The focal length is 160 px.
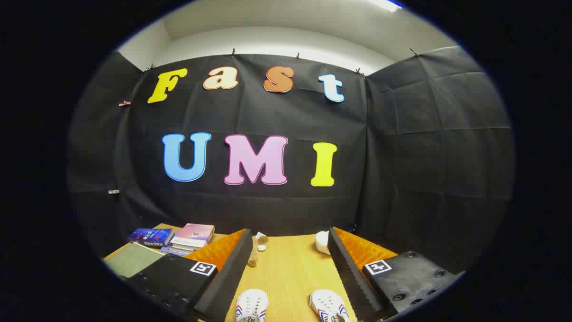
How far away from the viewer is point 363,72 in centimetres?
105.7

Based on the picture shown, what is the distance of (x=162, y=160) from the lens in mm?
727

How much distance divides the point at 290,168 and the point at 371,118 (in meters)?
0.716

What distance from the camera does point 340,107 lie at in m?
0.963

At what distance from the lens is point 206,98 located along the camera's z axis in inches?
31.16

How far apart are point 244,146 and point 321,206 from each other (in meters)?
0.613

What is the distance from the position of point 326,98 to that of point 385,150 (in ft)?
1.808

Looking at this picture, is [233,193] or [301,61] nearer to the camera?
[233,193]

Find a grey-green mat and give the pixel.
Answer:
(133,259)

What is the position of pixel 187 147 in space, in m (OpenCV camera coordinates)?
(-0.566, -0.096, 0.764)

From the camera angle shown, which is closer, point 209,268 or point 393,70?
point 209,268

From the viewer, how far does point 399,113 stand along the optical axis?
72.8 centimetres

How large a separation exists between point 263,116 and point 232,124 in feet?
0.610

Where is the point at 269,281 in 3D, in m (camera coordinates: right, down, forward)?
(-0.064, 0.469, 0.373)

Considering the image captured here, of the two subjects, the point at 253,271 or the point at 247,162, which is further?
the point at 247,162

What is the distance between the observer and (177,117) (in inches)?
29.55

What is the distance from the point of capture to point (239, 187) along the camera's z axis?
32.22 inches

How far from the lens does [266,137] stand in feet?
2.812
